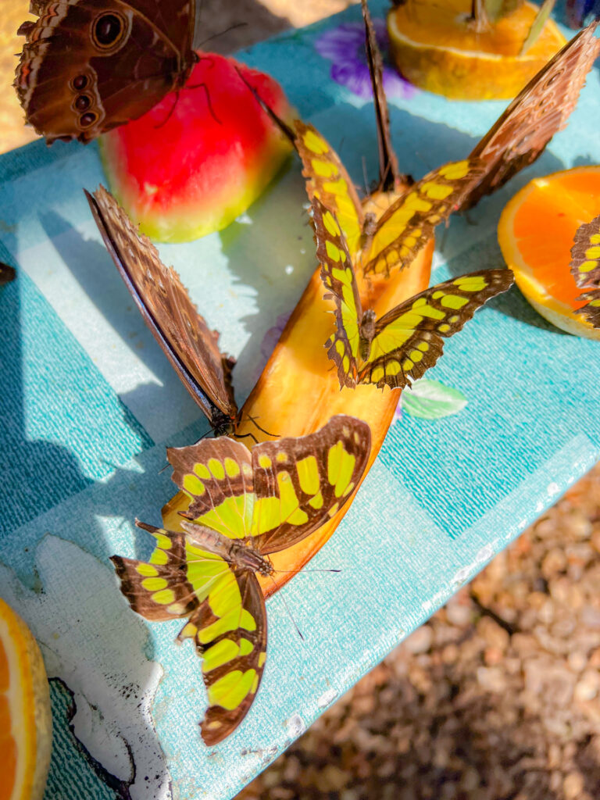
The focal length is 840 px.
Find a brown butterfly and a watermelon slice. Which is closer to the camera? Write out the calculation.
Brown butterfly: at (169, 313), depth ≈ 21.3 cm
Watermelon slice: at (198, 152), depth ≈ 27.1 cm
Depths: 21.3 < 27.1
Closer to the camera: brown butterfly
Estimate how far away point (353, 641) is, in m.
0.23
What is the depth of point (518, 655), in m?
0.31
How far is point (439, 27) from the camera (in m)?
0.32
